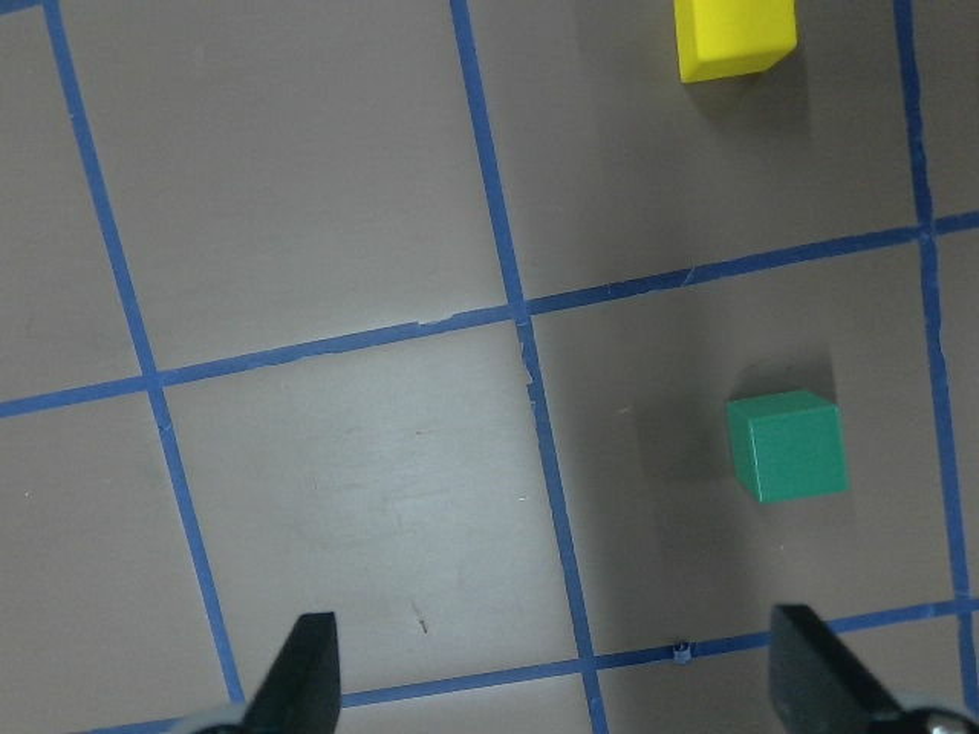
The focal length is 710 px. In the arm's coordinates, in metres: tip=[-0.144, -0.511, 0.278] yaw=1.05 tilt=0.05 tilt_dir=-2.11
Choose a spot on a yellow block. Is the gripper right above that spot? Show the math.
Yellow block: pixel (725, 37)
Going straight down, the gripper lands at: (540, 410)
Error right in the image ≈ 0.096 m
Error up in the image ≈ 0.198 m
Image right, in the arm's axes = (cos(yaw), sin(yaw)) = (cos(1.05), sin(1.05)) = (0.498, 0.867)
Image up, in the arm's axes = (-sin(yaw), cos(yaw)) = (-0.867, 0.498)
Move = error right × image right + error up × image up = 0.096 × (0.498, 0.867) + 0.198 × (-0.867, 0.498) = (-0.124, 0.182) m
New position = tip + move = (-0.144, -0.511) + (-0.124, 0.182) = (-0.268, -0.329) m
Distance to move = √((-0.124)² + 0.182²) = 0.220 m
Lined up (within 0.02 m)? 0.220 ≥ 0.02, so no
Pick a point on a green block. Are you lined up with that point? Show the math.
Green block: pixel (787, 435)
Going straight down, the gripper lands at: (540, 410)
Error right in the image ≈ 0.133 m
Error up in the image ≈ -0.008 m
Image right, in the arm's axes = (cos(yaw), sin(yaw)) = (cos(1.05), sin(1.05)) = (0.498, 0.867)
Image up, in the arm's axes = (-sin(yaw), cos(yaw)) = (-0.867, 0.498)
Move = error right × image right + error up × image up = 0.133 × (0.498, 0.867) + (-0.008) × (-0.867, 0.498) = (0.073, 0.111) m
New position = tip + move = (-0.144, -0.511) + (0.073, 0.111) = (-0.071, -0.400) m
Distance to move = √(0.073² + 0.111²) = 0.133 m
Lined up (within 0.02 m)? 0.133 ≥ 0.02, so no
